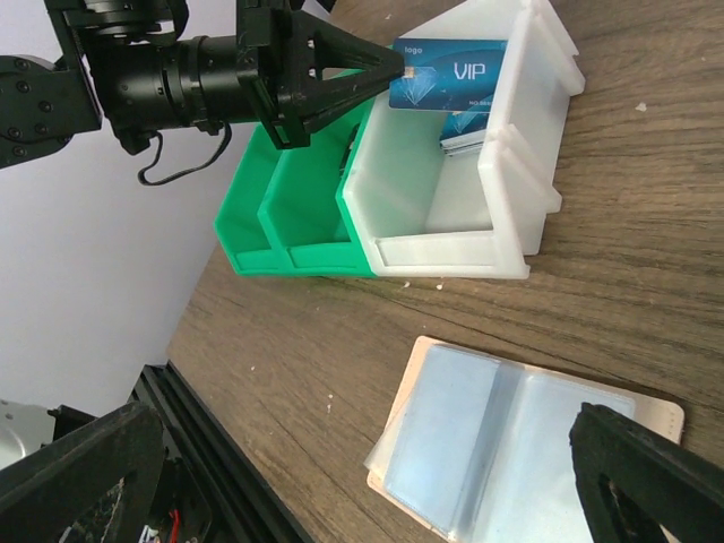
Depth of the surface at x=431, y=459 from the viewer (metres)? 0.253 m
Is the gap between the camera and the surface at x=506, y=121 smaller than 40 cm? yes
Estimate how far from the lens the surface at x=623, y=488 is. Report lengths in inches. 3.0 in
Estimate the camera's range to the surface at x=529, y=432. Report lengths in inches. 8.6 in
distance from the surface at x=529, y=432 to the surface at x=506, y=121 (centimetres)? 15.8 cm
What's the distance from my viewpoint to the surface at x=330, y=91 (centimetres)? 28.4 cm
